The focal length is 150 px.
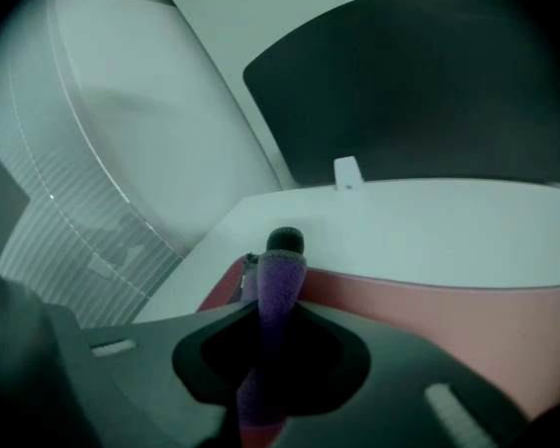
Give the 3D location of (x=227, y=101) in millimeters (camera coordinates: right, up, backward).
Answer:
(-172, 405, -399)

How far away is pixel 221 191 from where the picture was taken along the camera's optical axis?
0.420 meters

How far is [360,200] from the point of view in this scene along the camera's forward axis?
0.200 m

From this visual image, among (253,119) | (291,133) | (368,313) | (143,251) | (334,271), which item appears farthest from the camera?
(253,119)

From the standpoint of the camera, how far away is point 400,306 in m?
0.086

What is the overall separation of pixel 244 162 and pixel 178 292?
0.417 m

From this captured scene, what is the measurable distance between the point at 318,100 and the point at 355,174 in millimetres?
115

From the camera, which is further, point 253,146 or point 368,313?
point 253,146

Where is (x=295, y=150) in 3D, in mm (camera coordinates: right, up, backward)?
(26, 122, -235)

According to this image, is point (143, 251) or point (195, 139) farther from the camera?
point (195, 139)

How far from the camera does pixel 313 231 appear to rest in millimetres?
201

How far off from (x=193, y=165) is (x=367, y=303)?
17.77 inches

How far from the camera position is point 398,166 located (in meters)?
0.169

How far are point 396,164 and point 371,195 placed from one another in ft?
0.182

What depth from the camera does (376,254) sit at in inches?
5.26

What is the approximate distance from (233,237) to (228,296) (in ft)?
0.458

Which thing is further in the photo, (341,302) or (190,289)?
(190,289)

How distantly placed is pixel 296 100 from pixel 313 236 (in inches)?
7.54

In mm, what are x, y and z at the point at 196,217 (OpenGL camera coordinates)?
(-225, 20, -372)

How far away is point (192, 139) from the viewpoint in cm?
34.3

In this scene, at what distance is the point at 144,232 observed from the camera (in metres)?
0.294

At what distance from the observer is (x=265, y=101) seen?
193 mm

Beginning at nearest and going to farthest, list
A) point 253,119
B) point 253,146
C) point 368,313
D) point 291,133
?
point 368,313 → point 291,133 → point 253,119 → point 253,146
